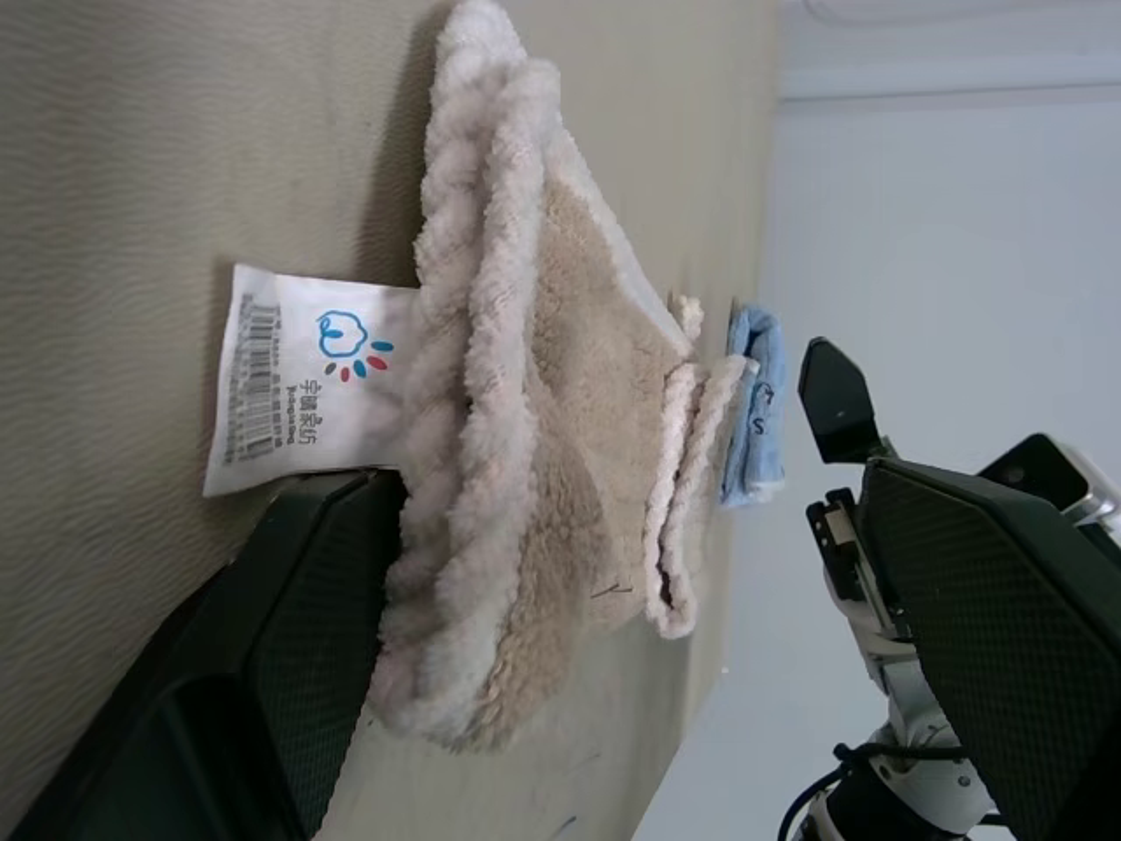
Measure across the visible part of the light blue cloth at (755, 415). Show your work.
Physical size ≈ 15.1 cm
Opposite edges: (751, 503), (760, 308)
Size in pixels = √((760 − 751)² + (503 − 308)²) = 195 px
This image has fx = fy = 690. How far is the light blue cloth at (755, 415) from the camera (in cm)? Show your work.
Distance = focal length × physical size ÷ size in pixels = 690 × 15.1 ÷ 195 = 53.4 cm
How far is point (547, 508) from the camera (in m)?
0.097
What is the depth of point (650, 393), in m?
0.207
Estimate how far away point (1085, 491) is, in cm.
25.2
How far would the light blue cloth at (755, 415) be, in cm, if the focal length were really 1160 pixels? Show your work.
Distance = focal length × physical size ÷ size in pixels = 1160 × 15.1 ÷ 195 = 89.8 cm
